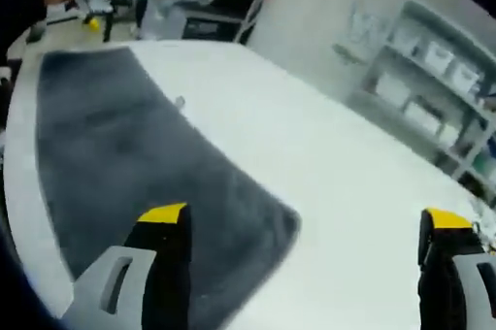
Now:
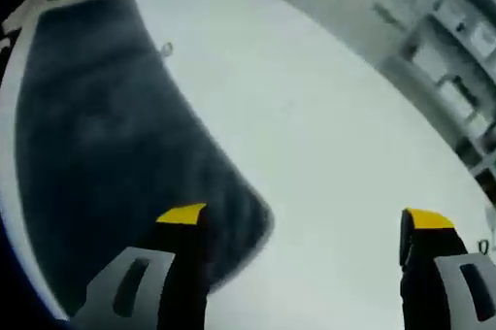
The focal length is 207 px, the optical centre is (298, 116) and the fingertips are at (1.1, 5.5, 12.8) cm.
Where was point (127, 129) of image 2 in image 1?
[161, 166]
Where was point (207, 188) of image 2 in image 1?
[243, 206]
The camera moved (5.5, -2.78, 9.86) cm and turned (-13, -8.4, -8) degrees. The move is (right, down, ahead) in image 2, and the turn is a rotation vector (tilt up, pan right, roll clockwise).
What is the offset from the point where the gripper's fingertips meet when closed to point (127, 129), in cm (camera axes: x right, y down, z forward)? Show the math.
In image 1: (161, 166)
Lens distortion: too large to triangulate
Depth by eye: about 19.8 cm
Right of the camera: about -22.1 cm
Down from the camera: about 1.7 cm
From the fingertips = (right, down, depth) - fingertips = (-22.1, 1.7, 19.8) - (1.1, 5.5, 12.8) = (-23.2, -3.8, 7.0) cm
Between the fingers? no
